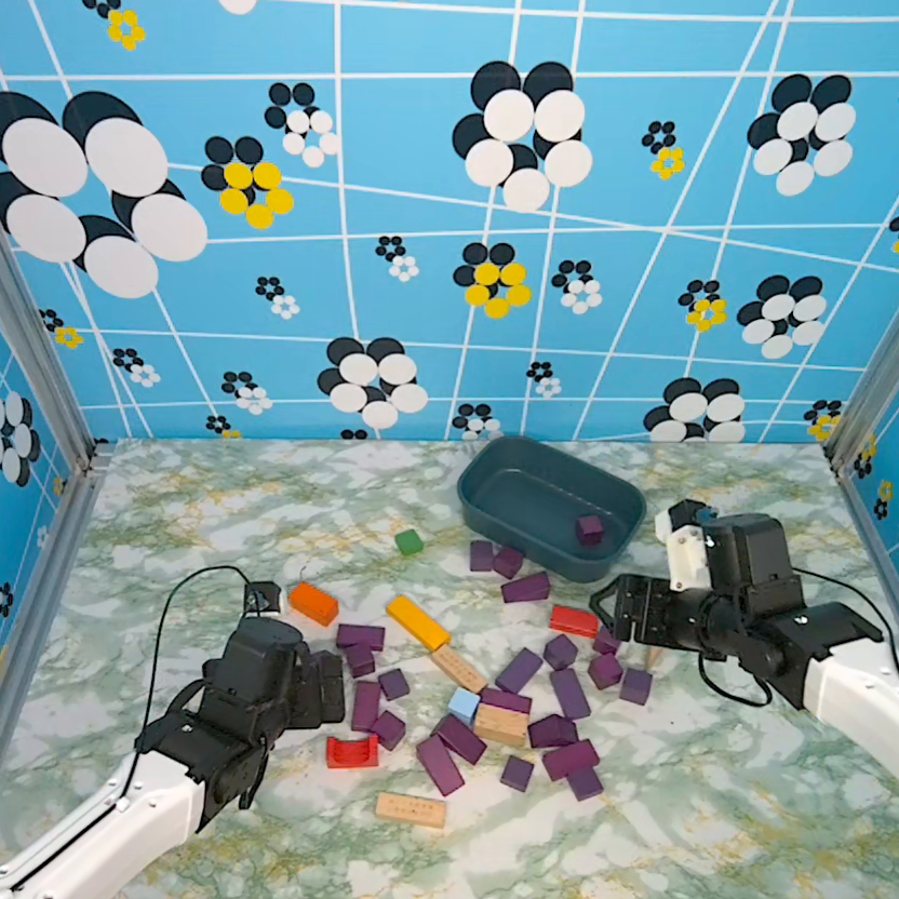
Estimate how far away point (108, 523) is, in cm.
114.5
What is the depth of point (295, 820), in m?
0.875
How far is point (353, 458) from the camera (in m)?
1.224
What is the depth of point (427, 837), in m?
0.863
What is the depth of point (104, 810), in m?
0.528
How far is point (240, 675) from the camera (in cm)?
65.1
